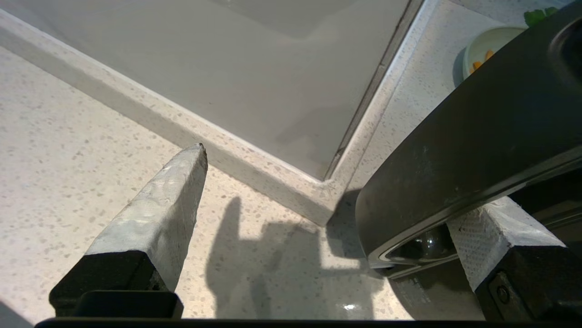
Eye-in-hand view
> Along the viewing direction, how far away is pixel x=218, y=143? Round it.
about 0.23 m
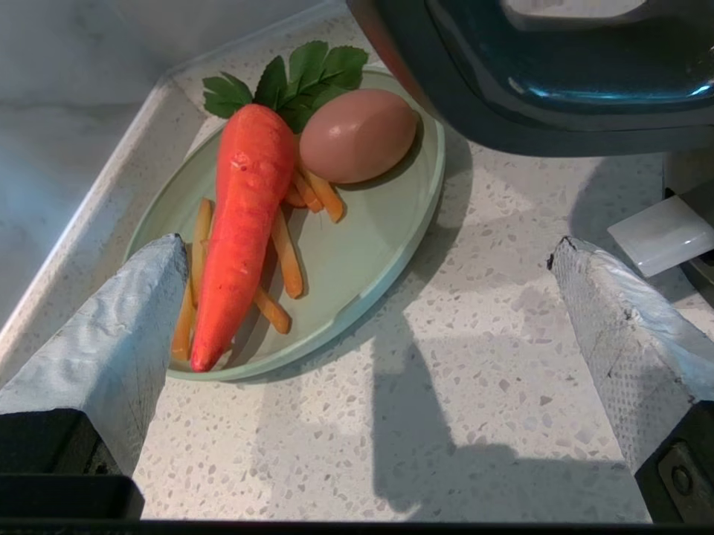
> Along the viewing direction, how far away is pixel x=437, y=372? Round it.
about 0.19 m
